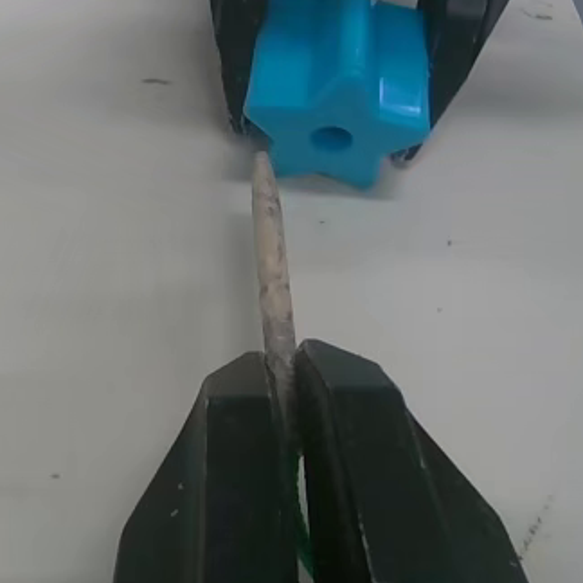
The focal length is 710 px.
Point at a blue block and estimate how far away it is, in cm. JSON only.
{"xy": [339, 99], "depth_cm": 12.6}
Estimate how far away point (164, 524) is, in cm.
6.7
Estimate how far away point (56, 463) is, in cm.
11.3
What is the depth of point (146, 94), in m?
0.153
